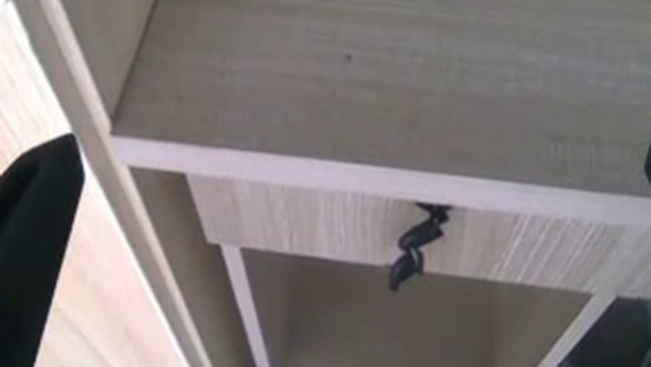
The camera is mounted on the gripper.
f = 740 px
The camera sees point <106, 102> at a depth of 37.4 centimetres.
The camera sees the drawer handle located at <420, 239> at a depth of 40.8 centimetres.
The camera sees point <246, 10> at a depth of 42.6 centimetres.
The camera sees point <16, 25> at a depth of 29.4 centimetres.
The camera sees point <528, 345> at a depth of 72.5 centimetres.
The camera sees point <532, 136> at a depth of 38.2 centimetres.
